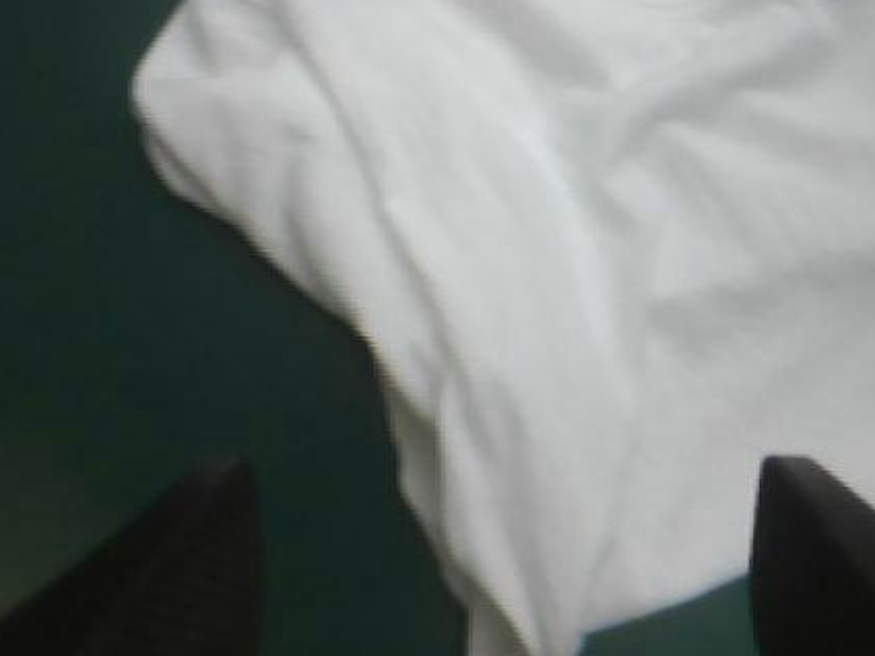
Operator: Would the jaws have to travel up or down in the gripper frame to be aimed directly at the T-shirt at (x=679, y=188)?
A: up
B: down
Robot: B: down
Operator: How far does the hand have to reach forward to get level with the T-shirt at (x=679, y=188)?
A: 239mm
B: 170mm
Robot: A: 239mm
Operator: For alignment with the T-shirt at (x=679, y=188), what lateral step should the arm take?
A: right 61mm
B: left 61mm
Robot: A: right 61mm
